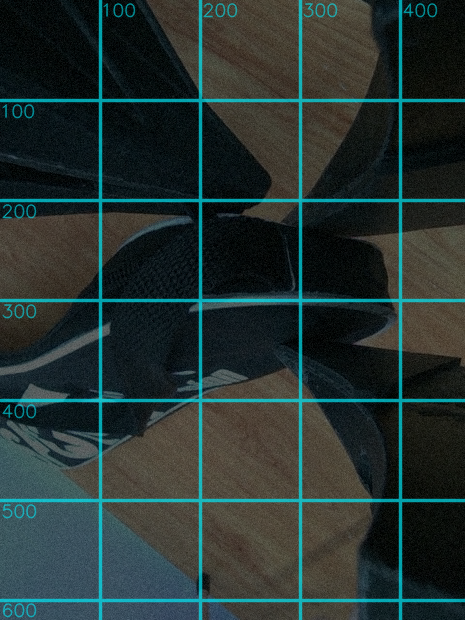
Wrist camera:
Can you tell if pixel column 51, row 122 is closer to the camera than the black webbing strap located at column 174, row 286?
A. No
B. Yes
B
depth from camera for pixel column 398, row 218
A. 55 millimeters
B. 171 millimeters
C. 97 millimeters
C
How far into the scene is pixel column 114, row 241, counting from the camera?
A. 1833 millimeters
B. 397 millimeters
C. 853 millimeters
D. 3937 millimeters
B
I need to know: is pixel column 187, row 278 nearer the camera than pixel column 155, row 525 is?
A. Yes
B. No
A
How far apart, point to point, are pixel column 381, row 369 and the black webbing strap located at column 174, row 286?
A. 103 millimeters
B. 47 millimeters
B
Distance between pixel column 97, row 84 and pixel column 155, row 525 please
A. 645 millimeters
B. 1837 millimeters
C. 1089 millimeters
A
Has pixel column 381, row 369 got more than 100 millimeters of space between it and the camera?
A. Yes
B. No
B
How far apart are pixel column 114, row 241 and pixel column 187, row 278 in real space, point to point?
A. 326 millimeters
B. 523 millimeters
A
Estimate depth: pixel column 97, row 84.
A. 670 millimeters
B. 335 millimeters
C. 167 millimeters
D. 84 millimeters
D
